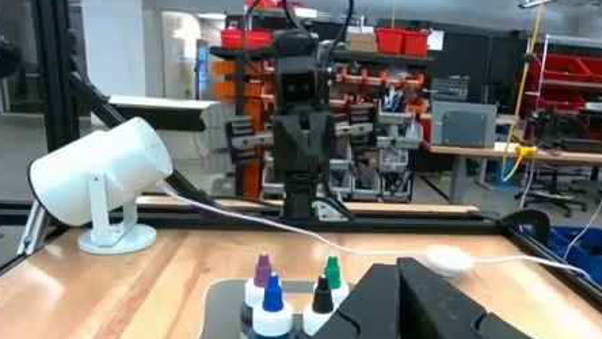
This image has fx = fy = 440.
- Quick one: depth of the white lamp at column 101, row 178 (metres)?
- 0.609 m
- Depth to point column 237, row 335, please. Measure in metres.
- 0.383 m
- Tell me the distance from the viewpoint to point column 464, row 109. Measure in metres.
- 2.200 m
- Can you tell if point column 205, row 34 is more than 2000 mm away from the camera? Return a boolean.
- True
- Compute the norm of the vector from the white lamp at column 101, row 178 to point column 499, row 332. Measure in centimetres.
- 61.9 cm
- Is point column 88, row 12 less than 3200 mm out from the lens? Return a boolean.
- False
